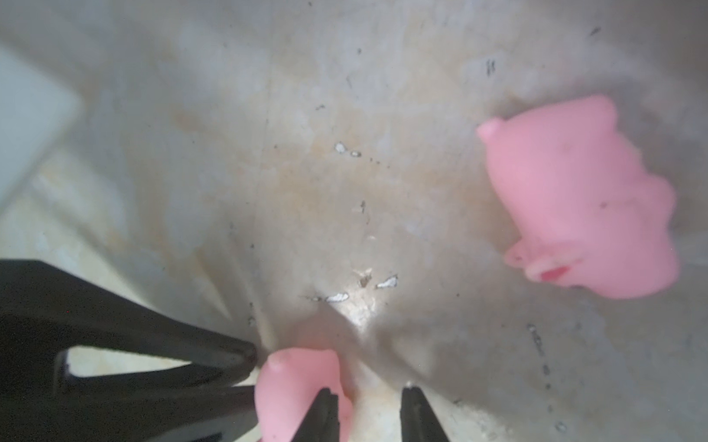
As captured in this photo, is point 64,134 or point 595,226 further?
point 64,134

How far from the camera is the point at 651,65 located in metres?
0.070

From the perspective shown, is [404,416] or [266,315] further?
[266,315]

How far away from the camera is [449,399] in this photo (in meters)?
0.102

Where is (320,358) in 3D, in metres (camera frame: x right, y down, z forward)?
(-0.012, 0.046, 0.106)

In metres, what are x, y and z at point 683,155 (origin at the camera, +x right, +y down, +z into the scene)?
(0.085, -0.016, 0.070)

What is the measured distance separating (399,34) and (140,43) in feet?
0.372

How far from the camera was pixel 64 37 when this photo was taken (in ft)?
0.481

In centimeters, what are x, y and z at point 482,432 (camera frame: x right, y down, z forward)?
(4.5, 6.9, 9.9)

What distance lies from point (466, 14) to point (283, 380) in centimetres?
12.0

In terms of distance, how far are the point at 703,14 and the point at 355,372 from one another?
0.140 meters

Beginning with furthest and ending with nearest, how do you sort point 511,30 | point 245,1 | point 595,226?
point 245,1, point 511,30, point 595,226

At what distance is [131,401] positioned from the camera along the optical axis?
3.08 inches

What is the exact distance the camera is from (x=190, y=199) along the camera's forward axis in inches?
5.22

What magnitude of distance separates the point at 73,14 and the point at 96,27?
1.6 cm

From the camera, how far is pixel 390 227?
101 mm

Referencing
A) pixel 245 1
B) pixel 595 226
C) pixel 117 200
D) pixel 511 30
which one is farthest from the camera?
pixel 117 200

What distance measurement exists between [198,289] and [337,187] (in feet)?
0.275

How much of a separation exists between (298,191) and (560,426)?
11.6 centimetres

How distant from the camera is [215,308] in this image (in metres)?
0.137

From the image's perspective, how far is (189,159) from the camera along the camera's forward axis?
0.130m

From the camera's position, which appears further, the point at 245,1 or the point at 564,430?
the point at 245,1

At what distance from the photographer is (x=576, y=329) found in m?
0.084
